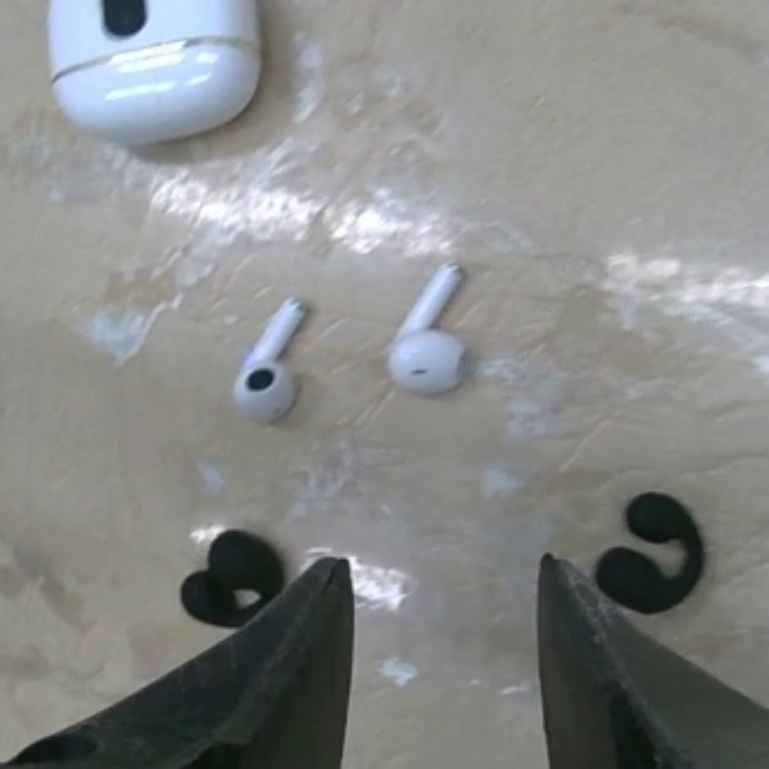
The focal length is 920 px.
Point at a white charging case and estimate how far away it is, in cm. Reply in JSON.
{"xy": [154, 24], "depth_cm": 21.2}
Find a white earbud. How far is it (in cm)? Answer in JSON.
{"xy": [427, 360], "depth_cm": 21.1}
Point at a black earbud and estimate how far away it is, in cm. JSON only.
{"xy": [241, 560], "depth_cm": 22.9}
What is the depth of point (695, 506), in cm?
20.9
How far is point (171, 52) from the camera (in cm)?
21.2
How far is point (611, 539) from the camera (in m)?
0.214
